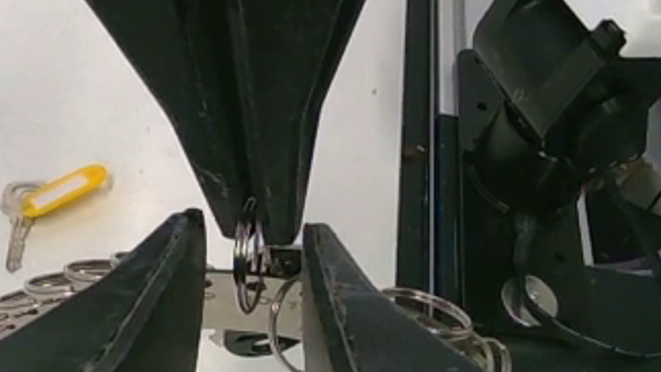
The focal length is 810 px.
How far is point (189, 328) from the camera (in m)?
0.123
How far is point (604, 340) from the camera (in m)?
0.419
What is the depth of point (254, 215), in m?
0.159
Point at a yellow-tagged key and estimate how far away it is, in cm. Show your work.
Location: (86, 180)
Endpoints: (21, 212), (106, 170)
Apparent span = sqrt((106 - 21)^2 + (212 - 170)^2) = 95 px
Real span: about 4.8 cm
Distance from the camera = focal length * real span / apparent span = 810 * 4.8 / 95 = 40.9 cm
